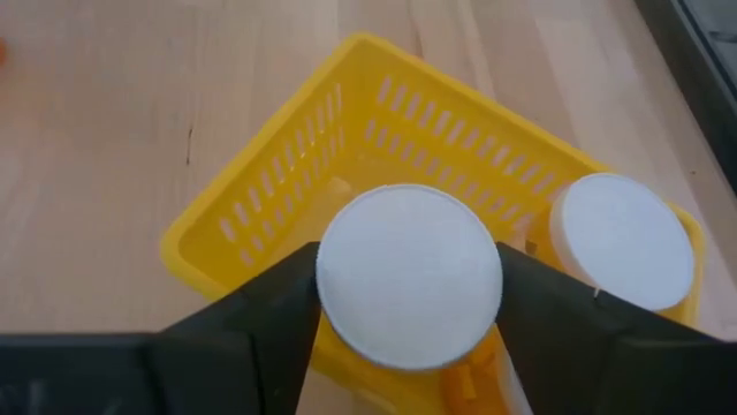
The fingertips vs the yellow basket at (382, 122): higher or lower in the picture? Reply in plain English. In the picture, the fingertips appear lower than the yellow basket at (382, 122).
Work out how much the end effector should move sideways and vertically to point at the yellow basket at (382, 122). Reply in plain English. About 0.3 cm to the left and 3.2 cm up.
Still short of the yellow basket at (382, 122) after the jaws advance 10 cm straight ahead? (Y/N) N
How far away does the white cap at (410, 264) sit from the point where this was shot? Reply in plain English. It's about 8.8 cm away.
